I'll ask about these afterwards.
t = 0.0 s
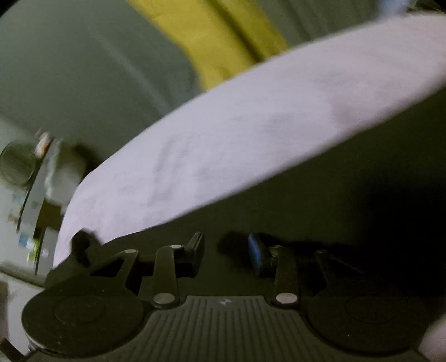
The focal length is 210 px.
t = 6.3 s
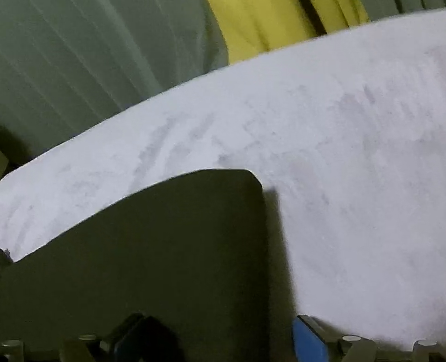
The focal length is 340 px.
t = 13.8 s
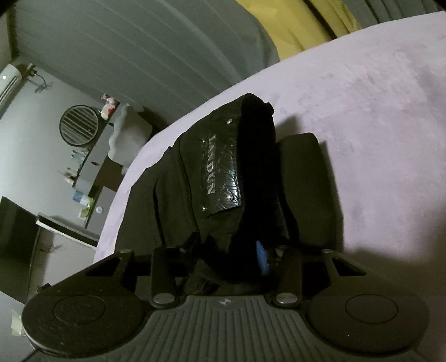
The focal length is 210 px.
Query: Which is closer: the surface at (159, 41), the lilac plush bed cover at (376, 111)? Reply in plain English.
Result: The lilac plush bed cover at (376, 111) is closest.
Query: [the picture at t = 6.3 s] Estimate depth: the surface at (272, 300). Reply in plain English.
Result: That's 14.8 centimeters.
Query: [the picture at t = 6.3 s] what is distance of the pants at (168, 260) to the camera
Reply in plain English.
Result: I'd estimate 15.4 centimeters.
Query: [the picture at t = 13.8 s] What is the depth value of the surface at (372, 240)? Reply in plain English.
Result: Looks like 11.8 centimeters.
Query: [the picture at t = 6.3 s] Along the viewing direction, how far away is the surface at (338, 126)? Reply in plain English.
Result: 21.3 centimeters, roughly.
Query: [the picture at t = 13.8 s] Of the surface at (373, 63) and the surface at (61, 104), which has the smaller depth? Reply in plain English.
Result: I'd say the surface at (373, 63).
